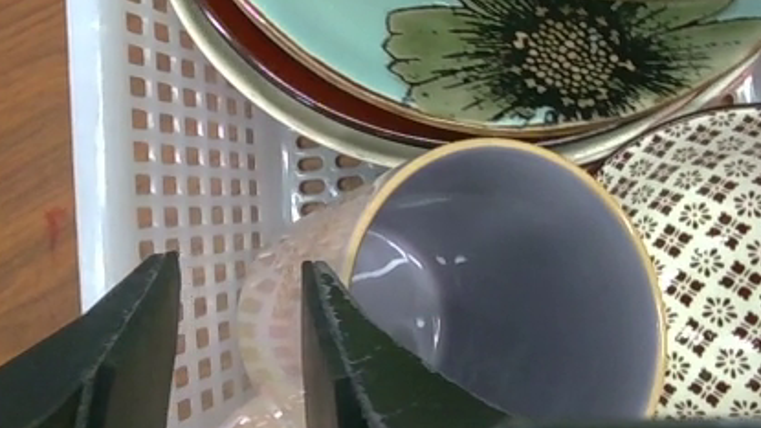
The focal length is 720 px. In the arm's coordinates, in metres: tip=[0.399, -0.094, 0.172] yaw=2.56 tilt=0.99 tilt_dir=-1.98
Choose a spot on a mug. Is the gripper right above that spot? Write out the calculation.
Mug: at (562, 274)
Going straight down, the gripper lands at: (349, 259)
Offset right in the picture: about 0.072 m
Offset up in the picture: about -0.002 m
Picture right, in the arm's axes = (cos(yaw), sin(yaw)) = (cos(2.56), sin(2.56)) = (-0.836, 0.549)
Picture up, in the arm's axes = (-sin(yaw), cos(yaw)) = (-0.549, -0.836)
Move = offset right * picture right + offset up * picture up = 0.072 * (-0.836, 0.549) + (-0.002) * (-0.549, -0.836) = (-0.059, 0.041) m
New position = tip + move = (0.399, -0.094) + (-0.059, 0.041) = (0.340, -0.053) m
Distance to move = sqrt((-0.059)^2 + 0.041^2) = 0.072 m
Lined up (within 0.02 m)? 0.072 >= 0.02, so no
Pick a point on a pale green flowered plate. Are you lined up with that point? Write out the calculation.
Pale green flowered plate: at (431, 32)
Going straight down, the gripper lands at: (349, 259)
Offset right in the picture: about 0.039 m
Offset up in the picture: about 0.066 m
Picture right, in the arm's axes = (cos(yaw), sin(yaw)) = (cos(2.56), sin(2.56)) = (-0.836, 0.549)
Picture up, in the arm's axes = (-sin(yaw), cos(yaw)) = (-0.549, -0.836)
Move = offset right * picture right + offset up * picture up = 0.039 * (-0.836, 0.549) + 0.066 * (-0.549, -0.836) = (-0.069, -0.034) m
New position = tip + move = (0.399, -0.094) + (-0.069, -0.034) = (0.330, -0.128) m
Distance to move = sqrt((-0.069)^2 + (-0.034)^2) = 0.077 m
Lined up (within 0.02 m)? 0.077 >= 0.02, so no
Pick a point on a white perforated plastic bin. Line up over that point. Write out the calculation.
White perforated plastic bin: at (186, 169)
Going straight down, the gripper lands at: (349, 259)
Offset right in the picture: about -0.046 m
Offset up in the picture: about 0.032 m
Picture right, in the arm's axes = (cos(yaw), sin(yaw)) = (cos(2.56), sin(2.56)) = (-0.836, 0.549)
Picture up, in the arm's axes = (-sin(yaw), cos(yaw)) = (-0.549, -0.836)
Move = offset right * picture right + offset up * picture up = -0.046 * (-0.836, 0.549) + 0.032 * (-0.549, -0.836) = (0.021, -0.052) m
New position = tip + move = (0.399, -0.094) + (0.021, -0.052) = (0.420, -0.146) m
Distance to move = sqrt(0.021^2 + (-0.052)^2) = 0.056 m
Lined up before the move (within 0.02 m)? 0.056 >= 0.02, so no
